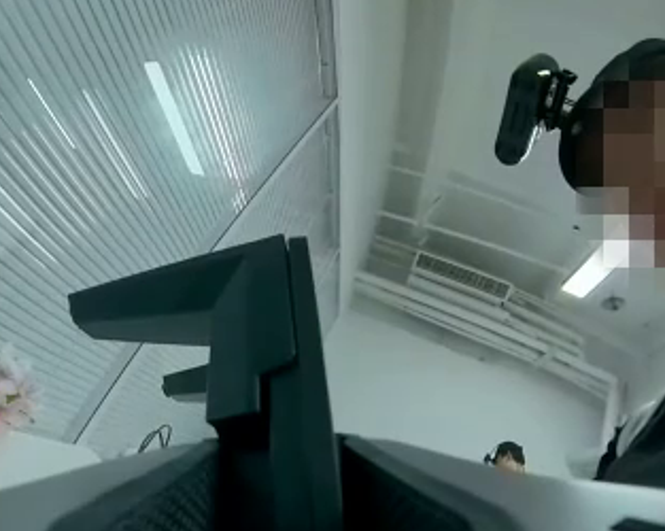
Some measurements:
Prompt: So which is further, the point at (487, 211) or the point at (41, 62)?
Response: the point at (487, 211)

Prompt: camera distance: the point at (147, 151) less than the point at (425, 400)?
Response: yes

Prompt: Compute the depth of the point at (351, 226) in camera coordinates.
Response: 2.263m

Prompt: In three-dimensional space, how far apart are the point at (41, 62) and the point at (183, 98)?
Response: 0.327m

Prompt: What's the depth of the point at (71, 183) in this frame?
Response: 0.444m

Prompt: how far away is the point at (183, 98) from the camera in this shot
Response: 0.625m

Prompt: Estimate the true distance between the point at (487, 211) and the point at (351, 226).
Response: 1.280m

